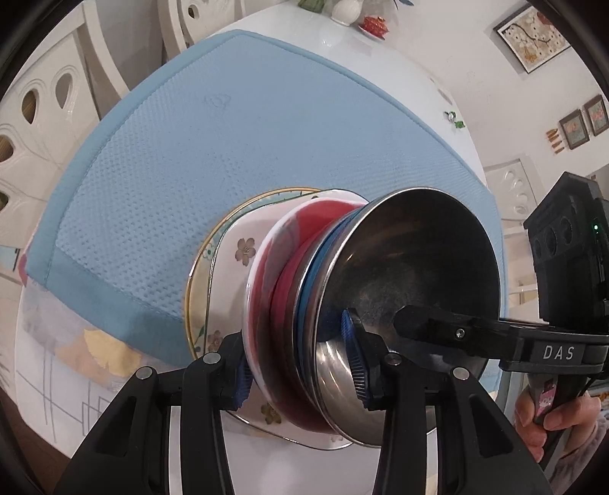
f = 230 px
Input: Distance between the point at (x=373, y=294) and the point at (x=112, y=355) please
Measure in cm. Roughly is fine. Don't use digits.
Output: Twenty-one centimetres.
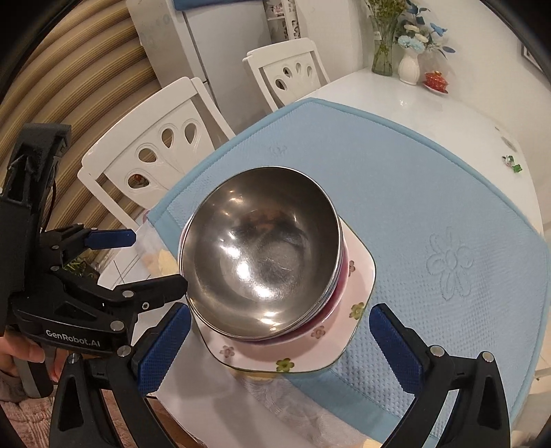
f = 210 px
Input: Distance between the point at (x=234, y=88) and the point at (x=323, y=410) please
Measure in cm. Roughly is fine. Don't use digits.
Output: One hundred seventeen centimetres.
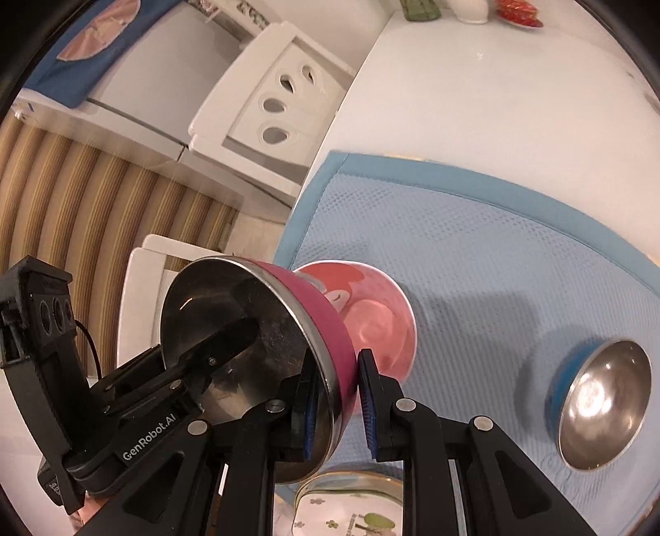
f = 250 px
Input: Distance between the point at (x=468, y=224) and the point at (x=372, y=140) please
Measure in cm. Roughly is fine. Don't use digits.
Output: Eighteen centimetres.
